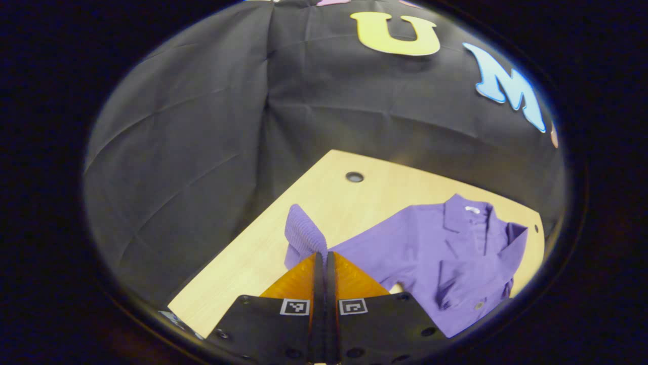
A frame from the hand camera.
camera range to the pale wooden table @ (324, 203):
39.9 cm.
the purple garment @ (435, 254) camera range:
23.5 cm.
depth at pixel (411, 203):
38.7 cm.
pixel (386, 94)/pixel (432, 102) closer to camera:
Pixel (432, 102).
pixel (294, 187) depth from viewpoint:
45.5 cm.
larger camera distance pixel (374, 232) or pixel (344, 150):
Pixel (344, 150).
